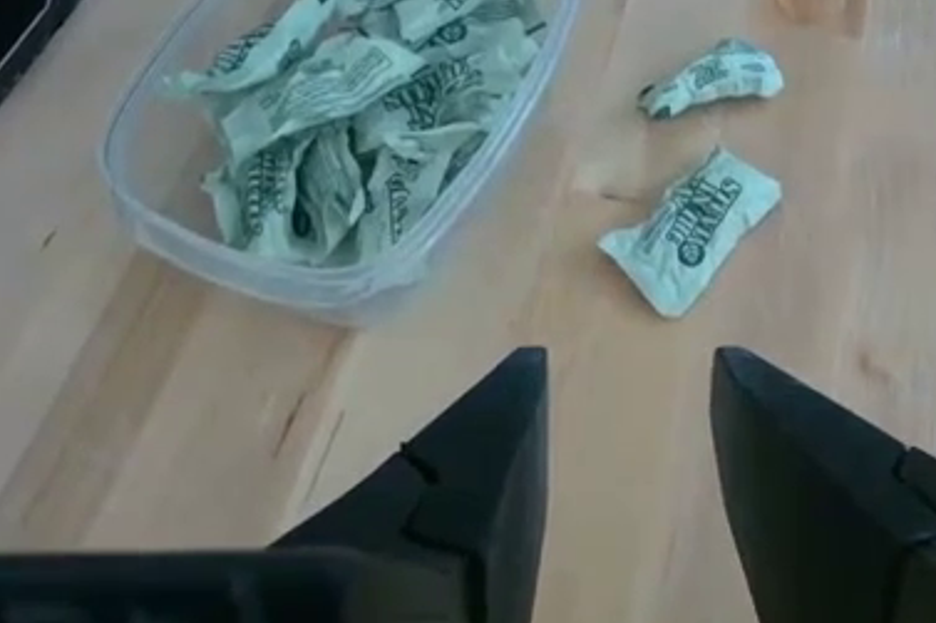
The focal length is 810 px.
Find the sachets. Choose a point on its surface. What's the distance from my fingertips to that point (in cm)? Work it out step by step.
Where the fingertips would meet: at (647, 393), depth ≈ 10.9 cm
Sachets: at (688, 227), depth ≈ 24.3 cm
Forward = object depth - fingertip depth = 24.3 - 10.9 = 13.4 cm
Right of the fingertips ≈ 2.5 cm
Down from the fingertips ≈ -2.7 cm
Distance = sqrt(forward^2 + right^2 + down^2) = sqrt(13.4^2 + 2.5^2 + (-2.7)^2) = 13.9 cm
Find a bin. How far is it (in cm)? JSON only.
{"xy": [155, 219], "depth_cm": 22.8}
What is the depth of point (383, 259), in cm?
21.0
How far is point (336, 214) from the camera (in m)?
0.21
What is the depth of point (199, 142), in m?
0.26
